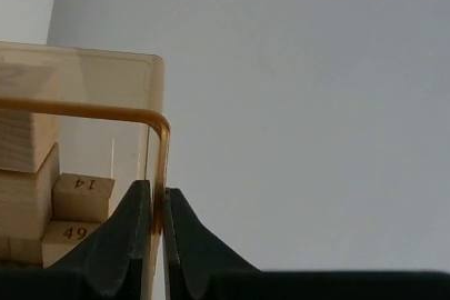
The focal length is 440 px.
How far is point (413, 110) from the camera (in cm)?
60.1
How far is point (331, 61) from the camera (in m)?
0.579
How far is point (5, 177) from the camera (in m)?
0.142
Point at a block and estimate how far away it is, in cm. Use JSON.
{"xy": [80, 196], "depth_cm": 16.4}
